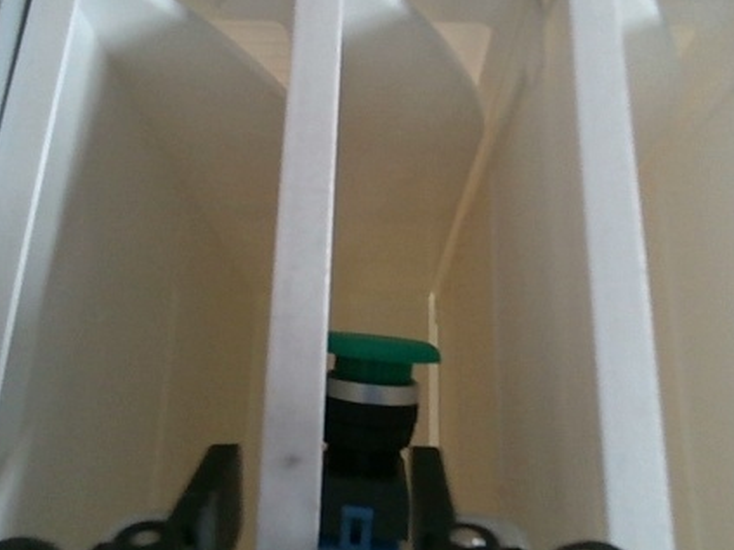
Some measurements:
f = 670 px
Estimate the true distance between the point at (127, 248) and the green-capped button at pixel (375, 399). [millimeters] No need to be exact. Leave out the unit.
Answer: 90
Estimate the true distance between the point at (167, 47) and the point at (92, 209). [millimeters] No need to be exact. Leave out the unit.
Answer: 54
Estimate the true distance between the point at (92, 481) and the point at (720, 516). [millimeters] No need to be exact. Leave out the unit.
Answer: 185
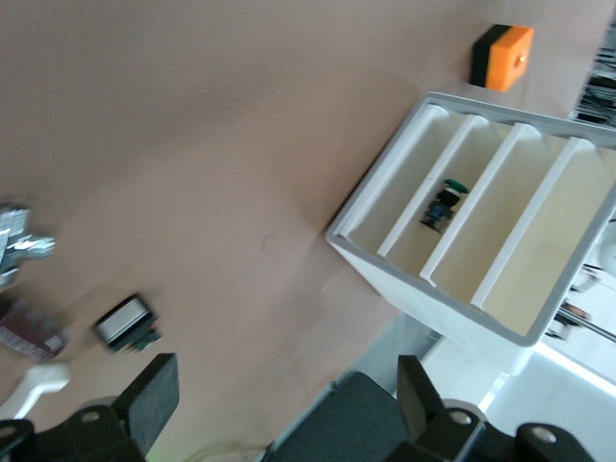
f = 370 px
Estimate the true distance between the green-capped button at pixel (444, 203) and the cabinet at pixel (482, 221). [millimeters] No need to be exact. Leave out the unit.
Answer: 71
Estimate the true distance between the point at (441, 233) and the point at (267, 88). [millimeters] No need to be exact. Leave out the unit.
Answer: 336
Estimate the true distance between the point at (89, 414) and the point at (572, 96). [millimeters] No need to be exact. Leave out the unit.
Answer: 1568
